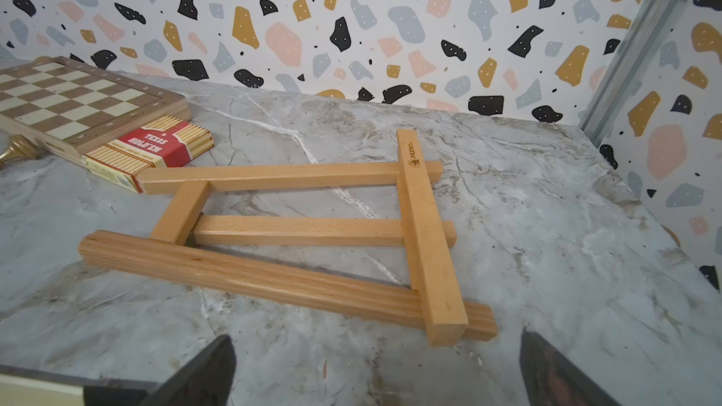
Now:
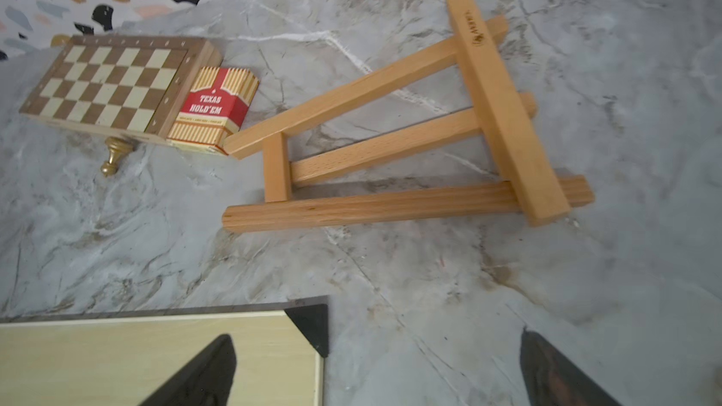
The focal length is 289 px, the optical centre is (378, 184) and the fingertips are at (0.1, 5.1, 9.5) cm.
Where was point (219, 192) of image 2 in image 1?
[103, 223]
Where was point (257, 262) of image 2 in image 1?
[92, 315]
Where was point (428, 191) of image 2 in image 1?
[333, 277]
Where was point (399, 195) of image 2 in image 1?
[301, 273]
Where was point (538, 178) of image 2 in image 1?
[441, 282]
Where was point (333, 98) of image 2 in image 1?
[274, 171]
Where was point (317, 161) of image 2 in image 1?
[231, 220]
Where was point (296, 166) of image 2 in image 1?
[206, 218]
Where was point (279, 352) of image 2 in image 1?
out of view
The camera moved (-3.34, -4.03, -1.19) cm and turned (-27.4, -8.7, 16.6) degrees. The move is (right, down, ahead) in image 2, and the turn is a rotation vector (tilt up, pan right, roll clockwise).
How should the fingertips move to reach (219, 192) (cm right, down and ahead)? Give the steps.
In image 1: (103, 223)
Lens distortion: small
With the camera's turn undone = (103, 223) rotated by (27.4, 8.7, -16.6) degrees = (179, 150)
Parallax in y = 150 − 192 = -42 px
Pixels from centre = 150 − 184 = -34 px
Depth = (focal length × move down − pixels from centre × move ahead) / parallax = (289 × (-4.03) − (-34) × (-1.19)) / (-42) = (-1164.67 − 40.46) / (-42) = -1205.13 / (-42) = 28.7 cm
Right of the camera = (x − centre x) × depth / focal length = (219 − 378) × 28.7 / 289 = -15.8 cm
Down from the camera = (y − centre y) × depth / focal length = (192 − 184) × 28.7 / 289 = 0.8 cm
Offset = (right, down, depth) − fingertips = (-15.8, 0.8, 28.7) − (0.1, 5.1, 9.5) = (-15.9, -4.3, 19.2) cm
Between the fingers? no
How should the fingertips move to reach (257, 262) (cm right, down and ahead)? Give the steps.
In image 1: (92, 315)
Lens distortion: small
With the camera's turn undone = (92, 315) rotated by (27.4, 8.7, -16.6) degrees = (215, 217)
Parallax in y = 217 − 262 = -45 px
Pixels from centre = 217 − 184 = 33 px
Depth = (focal length × move down − pixels from centre × move ahead) / parallax = (289 × (-4.03) − 33 × (-1.19)) / (-45) = (-1164.67 − (-39.27)) / (-45) = -1125.4 / (-45) = 25.0 cm
Right of the camera ≈ -10.4 cm
Down from the camera ≈ 6.2 cm
Offset = (right, down, depth) − fingertips = (-10.4, 6.2, 25.0) − (0.1, 5.1, 9.5) = (-10.5, 1.1, 15.5) cm
Between the fingers? no
